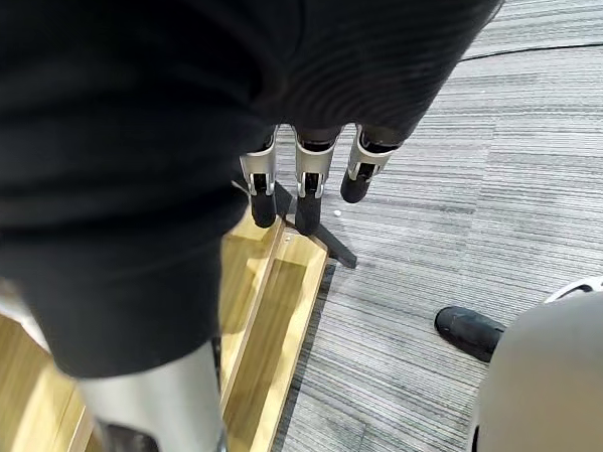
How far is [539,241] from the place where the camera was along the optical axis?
51.4 cm

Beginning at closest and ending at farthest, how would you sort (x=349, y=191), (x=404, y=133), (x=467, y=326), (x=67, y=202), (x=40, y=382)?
(x=67, y=202) → (x=404, y=133) → (x=349, y=191) → (x=40, y=382) → (x=467, y=326)

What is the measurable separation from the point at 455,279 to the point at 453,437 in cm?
25.3

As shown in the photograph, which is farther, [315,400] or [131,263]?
[315,400]

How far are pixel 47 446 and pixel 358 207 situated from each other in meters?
0.595

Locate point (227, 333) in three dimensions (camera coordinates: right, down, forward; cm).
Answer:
(-9.9, 14.3, 39.2)

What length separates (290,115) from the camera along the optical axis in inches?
2.85

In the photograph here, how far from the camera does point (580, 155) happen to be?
0.527m

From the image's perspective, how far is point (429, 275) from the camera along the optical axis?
56.8 centimetres

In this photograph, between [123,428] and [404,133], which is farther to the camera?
[404,133]

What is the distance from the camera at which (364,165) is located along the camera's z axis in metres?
0.134

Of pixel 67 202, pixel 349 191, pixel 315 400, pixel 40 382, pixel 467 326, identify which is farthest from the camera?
pixel 315 400

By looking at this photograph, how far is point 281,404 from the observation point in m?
0.514

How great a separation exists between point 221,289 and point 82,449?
0.718ft

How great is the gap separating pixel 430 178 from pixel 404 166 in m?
0.060

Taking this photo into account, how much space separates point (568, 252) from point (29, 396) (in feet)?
2.365

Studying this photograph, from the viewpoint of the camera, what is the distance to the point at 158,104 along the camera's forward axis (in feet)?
0.134

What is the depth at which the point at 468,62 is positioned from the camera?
66.1 centimetres

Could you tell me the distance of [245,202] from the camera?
0.061m

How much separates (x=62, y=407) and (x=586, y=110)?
2.719 feet

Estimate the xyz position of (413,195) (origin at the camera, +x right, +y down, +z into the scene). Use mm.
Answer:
(223, -60, 625)

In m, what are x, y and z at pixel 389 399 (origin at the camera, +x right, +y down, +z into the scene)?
(0.154, 0.307, 0.533)

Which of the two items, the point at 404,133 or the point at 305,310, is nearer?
the point at 404,133
